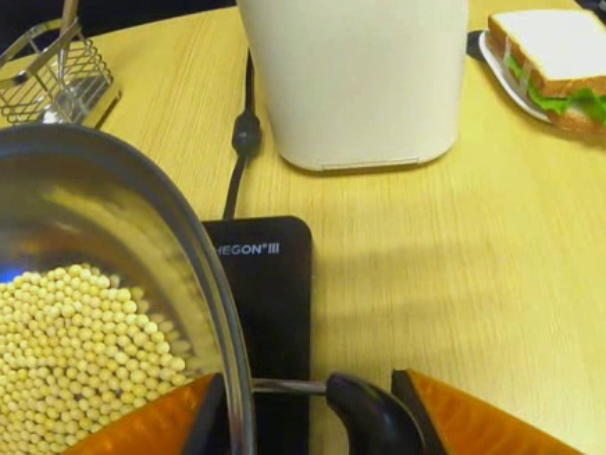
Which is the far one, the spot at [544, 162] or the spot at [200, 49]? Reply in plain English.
The spot at [200, 49] is deeper.

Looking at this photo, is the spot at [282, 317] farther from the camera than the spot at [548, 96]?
No

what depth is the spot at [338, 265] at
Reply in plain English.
0.261 m or so.

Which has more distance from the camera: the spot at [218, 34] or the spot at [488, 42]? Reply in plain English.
The spot at [218, 34] is further away.

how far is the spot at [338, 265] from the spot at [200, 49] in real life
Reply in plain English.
About 0.320 m apart.

